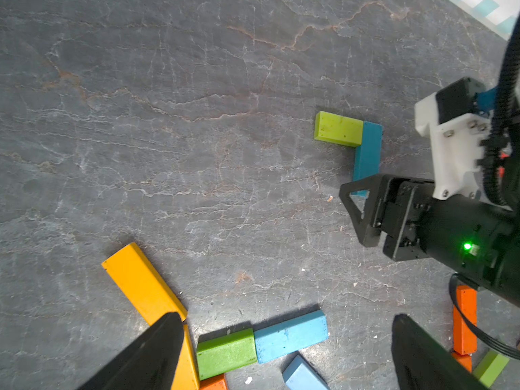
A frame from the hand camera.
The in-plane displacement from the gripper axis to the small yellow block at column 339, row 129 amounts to 6.8cm right and 3.2cm up.
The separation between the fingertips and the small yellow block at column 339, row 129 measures 23.7cm.
